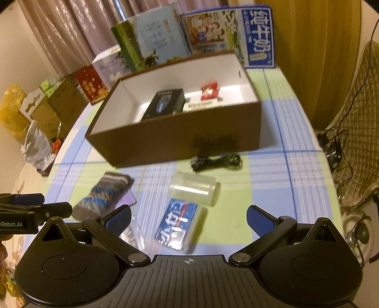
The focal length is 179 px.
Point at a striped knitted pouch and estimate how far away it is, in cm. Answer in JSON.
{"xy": [104, 197], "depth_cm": 31.8}
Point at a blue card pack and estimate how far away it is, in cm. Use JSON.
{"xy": [176, 225], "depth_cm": 26.3}
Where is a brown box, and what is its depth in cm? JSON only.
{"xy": [180, 147], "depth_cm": 33.6}
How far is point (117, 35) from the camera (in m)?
0.405
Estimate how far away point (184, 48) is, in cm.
46.2
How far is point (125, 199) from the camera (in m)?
0.340
